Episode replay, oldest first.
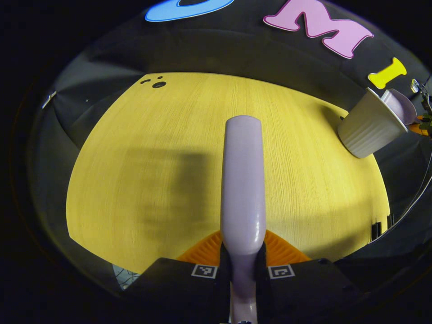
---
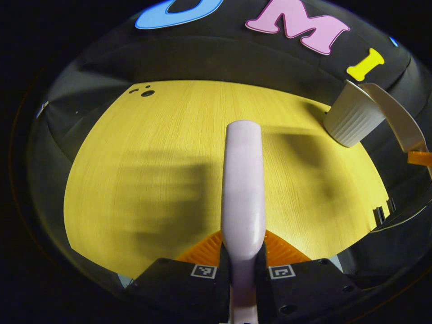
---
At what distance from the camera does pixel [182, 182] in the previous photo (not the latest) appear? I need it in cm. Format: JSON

{"answer_cm": 26.3}

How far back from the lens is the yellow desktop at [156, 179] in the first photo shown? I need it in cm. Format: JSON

{"answer_cm": 26.3}

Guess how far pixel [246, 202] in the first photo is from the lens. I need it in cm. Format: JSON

{"answer_cm": 10.9}

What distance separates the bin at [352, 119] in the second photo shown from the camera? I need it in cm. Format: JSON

{"answer_cm": 27.8}

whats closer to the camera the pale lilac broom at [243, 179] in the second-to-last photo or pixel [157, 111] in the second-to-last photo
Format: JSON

{"answer": "pale lilac broom at [243, 179] in the second-to-last photo"}

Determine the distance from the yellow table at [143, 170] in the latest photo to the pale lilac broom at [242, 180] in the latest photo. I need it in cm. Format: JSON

{"answer_cm": 23.3}

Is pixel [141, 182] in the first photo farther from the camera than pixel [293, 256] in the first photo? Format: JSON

{"answer": true}

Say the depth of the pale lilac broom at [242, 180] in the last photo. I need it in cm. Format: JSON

{"answer_cm": 11.8}

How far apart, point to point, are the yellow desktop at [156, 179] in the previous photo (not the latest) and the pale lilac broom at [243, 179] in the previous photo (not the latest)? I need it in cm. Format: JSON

{"answer_cm": 20.2}

